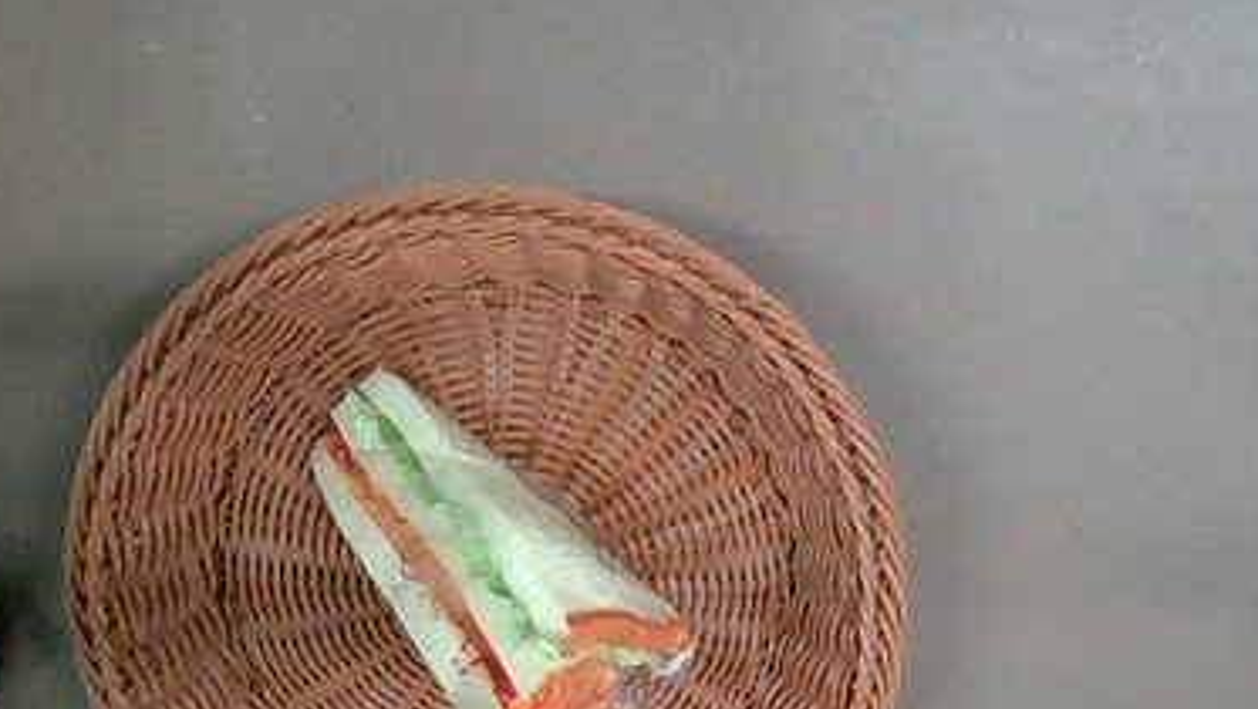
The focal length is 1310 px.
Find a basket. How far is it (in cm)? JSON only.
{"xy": [234, 386], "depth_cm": 46.3}
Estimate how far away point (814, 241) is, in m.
0.483
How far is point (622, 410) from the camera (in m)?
0.481
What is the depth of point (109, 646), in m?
0.459
